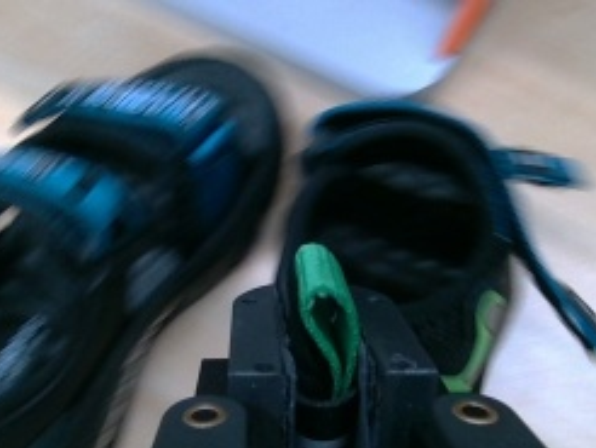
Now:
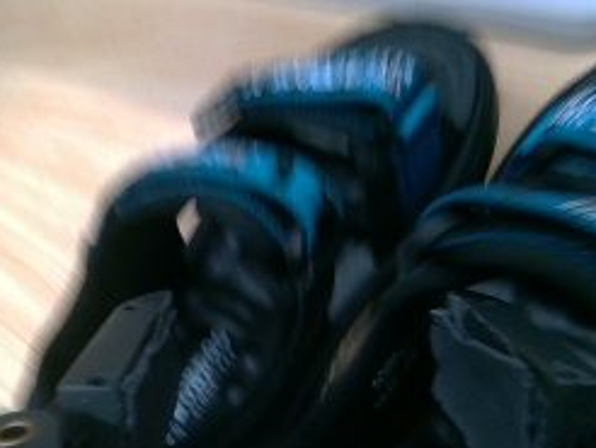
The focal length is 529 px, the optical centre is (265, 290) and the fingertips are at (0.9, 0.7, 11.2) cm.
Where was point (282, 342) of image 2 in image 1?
[77, 329]
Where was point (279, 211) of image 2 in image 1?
[71, 222]
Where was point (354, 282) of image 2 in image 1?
[158, 280]
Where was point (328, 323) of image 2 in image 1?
[126, 314]
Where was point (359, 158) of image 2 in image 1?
[156, 176]
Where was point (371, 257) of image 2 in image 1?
[178, 260]
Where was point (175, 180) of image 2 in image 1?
out of view
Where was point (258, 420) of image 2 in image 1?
[50, 394]
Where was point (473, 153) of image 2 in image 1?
[266, 180]
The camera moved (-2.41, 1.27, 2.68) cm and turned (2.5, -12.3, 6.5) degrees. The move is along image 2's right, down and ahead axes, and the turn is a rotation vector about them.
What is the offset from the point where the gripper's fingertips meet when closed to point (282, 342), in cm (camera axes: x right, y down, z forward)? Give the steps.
In image 1: (77, 329)
Lens distortion: small
Without the rotation = (77, 329) rotated by (-2.5, 12.3, -6.5) degrees = (203, 364)
Disparity in x = 203 − 282 = -79 px
Pixels from centre = 203 − 265 = -62 px
Depth = (focal length × move right − pixels from centre × move ahead) / disparity = (529 × (-2.41) − (-62) × 2.68) / (-79) = (-1274.89 − (-166.16)) / (-79) = -1108.73 / (-79) = 14.0 cm
Right of the camera = (x − centre x) × depth / focal length = (282 − 265) × 14.0 / 529 = 0.4 cm
Down from the camera = (y − centre y) × depth / focal length = (342 − 290) × 14.0 / 529 = 1.4 cm
From the fingertips = (right, down, depth) − fingertips = (0.4, 1.4, 14.0) − (0.9, 0.7, 11.2) = (-0.5, 0.7, 2.8) cm
Between the fingers? no
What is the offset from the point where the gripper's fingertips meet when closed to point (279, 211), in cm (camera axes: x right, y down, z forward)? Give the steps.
In image 1: (71, 222)
Lens distortion: small
Without the rotation = (71, 222) rotated by (-2.5, 12.3, -6.5) degrees = (188, 263)
Disparity in x = 188 − 279 = -91 px
Pixels from centre = 188 − 265 = -77 px
Depth = (focal length × move right − pixels from centre × move ahead) / disparity = (529 × (-2.41) − (-77) × 2.68) / (-91) = (-1274.89 − (-206.36)) / (-91) = -1068.53 / (-91) = 11.7 cm
Right of the camera = (x − centre x) × depth / focal length = (279 − 265) × 11.7 / 529 = 0.3 cm
Down from the camera = (y − centre y) × depth / focal length = (211 − 290) × 11.7 / 529 = -1.7 cm
From the fingertips = (right, down, depth) − fingertips = (0.3, -1.7, 11.7) − (0.9, 0.7, 11.2) = (-0.6, -2.4, 0.5) cm
Between the fingers? no
